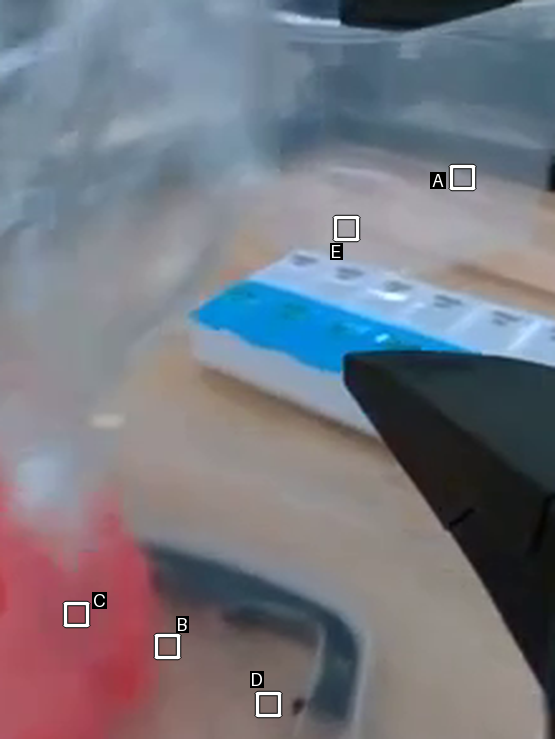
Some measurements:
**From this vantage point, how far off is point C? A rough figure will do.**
Somewhere near 23 centimetres.

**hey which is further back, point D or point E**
That would be point E.

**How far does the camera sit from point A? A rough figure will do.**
Approximately 55 centimetres.

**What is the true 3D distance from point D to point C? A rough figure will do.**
About 6 centimetres apart.

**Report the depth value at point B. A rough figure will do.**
It's about 26 centimetres away.

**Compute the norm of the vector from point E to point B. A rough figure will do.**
Roughly 33 centimetres in a straight line.

